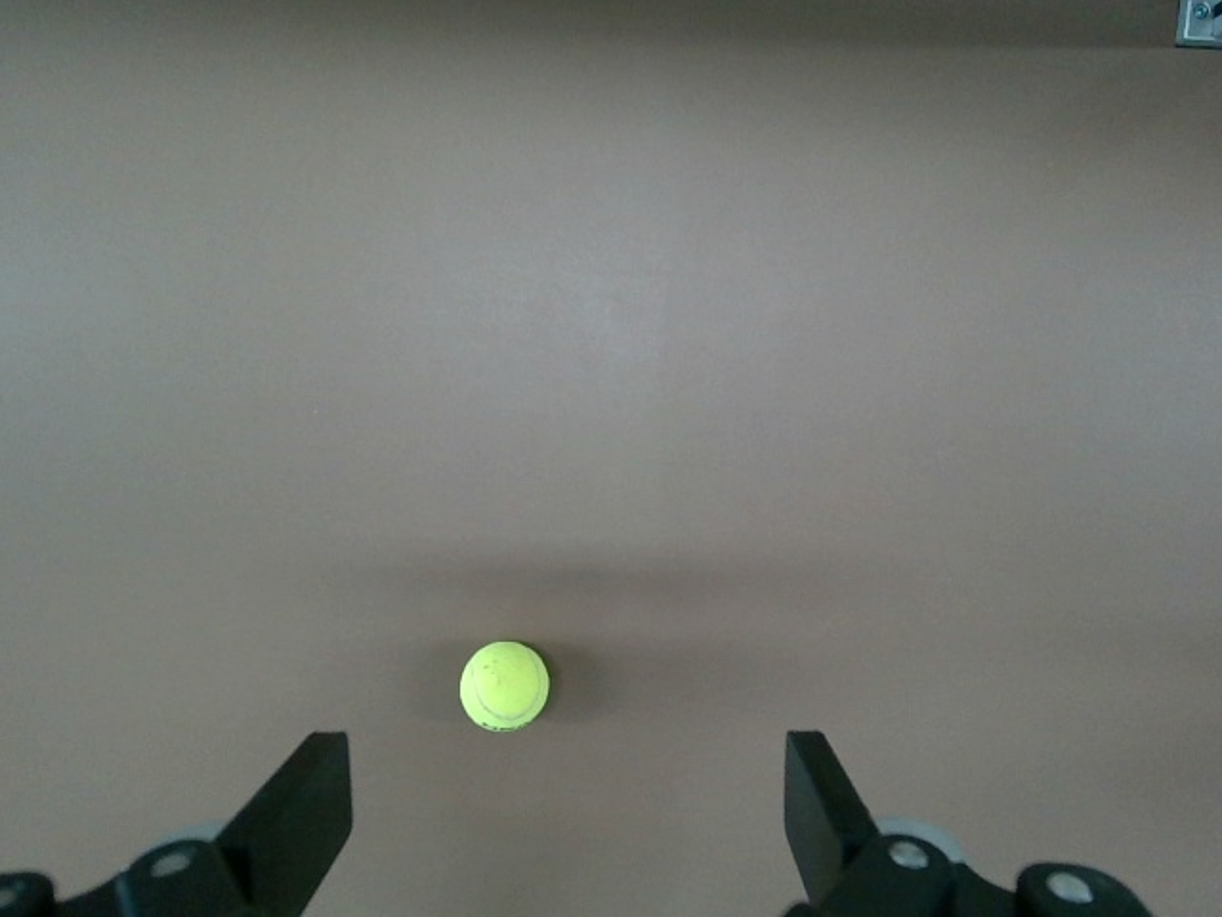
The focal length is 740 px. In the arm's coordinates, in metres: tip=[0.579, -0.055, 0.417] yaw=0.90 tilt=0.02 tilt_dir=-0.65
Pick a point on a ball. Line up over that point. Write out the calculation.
Ball: pixel (503, 688)
Going straight down, the gripper lands at: (604, 490)
Offset right in the image ~ -0.076 m
Offset up in the image ~ -0.134 m
Image right, in the arm's axes = (cos(yaw), sin(yaw)) = (cos(0.90), sin(0.90)) = (0.622, 0.783)
Image up, in the arm's axes = (-sin(yaw), cos(yaw)) = (-0.783, 0.622)
Move = offset right * image right + offset up * image up = -0.076 * (0.622, 0.783) + (-0.134) * (-0.783, 0.622) = (0.058, -0.143) m
Goal = tip + move = (0.579, -0.055) + (0.058, -0.143) = (0.637, -0.198) m
Distance to move = sqrt(0.058**2 + (-0.143)**2) = 0.154 m
Lined up to begin with (within 0.02 m)? 0.154 >= 0.02, so no
